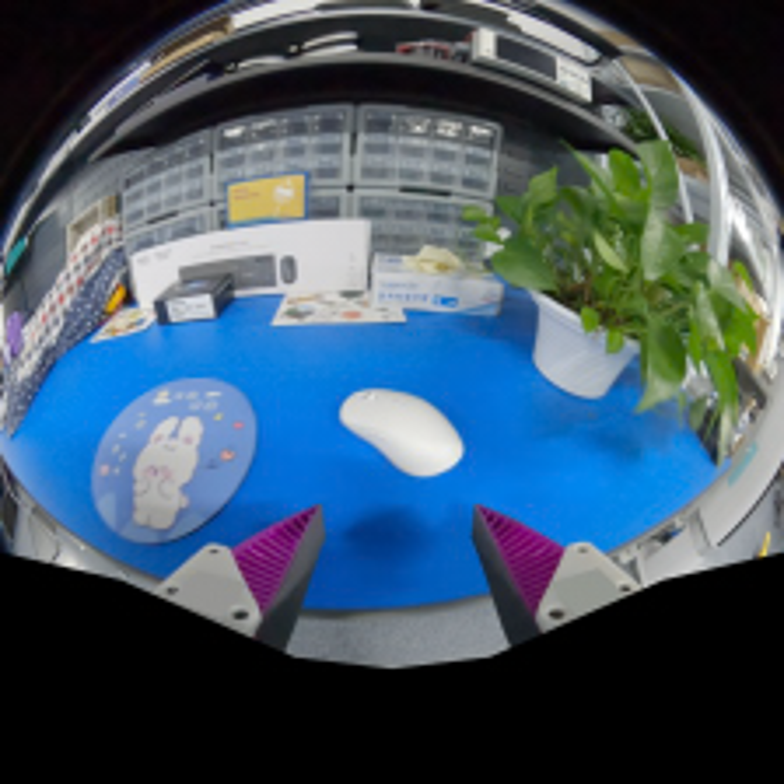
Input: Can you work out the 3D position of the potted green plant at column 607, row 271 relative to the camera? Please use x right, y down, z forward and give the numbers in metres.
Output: (0.228, -0.127, 0.246)
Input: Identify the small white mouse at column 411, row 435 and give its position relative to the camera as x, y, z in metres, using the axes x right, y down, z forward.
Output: (0.015, 0.037, 0.249)
